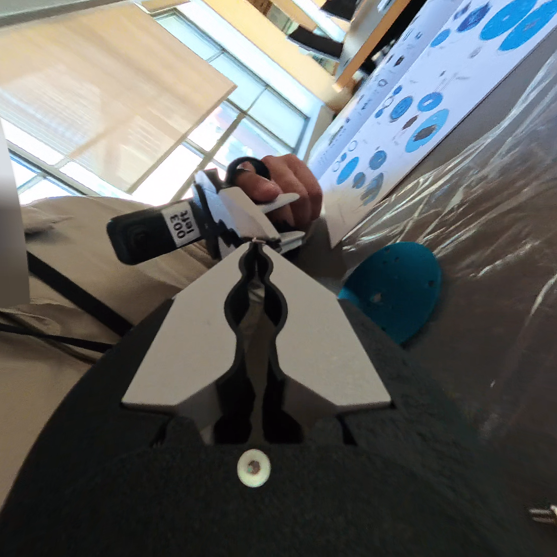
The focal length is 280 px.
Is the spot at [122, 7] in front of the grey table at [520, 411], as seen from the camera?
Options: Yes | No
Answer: No
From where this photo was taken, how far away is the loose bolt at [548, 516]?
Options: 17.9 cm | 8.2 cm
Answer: 8.2 cm
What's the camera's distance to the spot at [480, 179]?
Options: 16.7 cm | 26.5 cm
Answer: 16.7 cm
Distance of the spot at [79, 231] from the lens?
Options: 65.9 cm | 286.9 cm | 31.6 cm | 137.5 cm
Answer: 31.6 cm
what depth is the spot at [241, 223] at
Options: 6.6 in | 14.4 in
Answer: 6.6 in
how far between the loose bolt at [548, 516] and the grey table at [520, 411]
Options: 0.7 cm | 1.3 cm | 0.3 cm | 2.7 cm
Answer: 2.7 cm
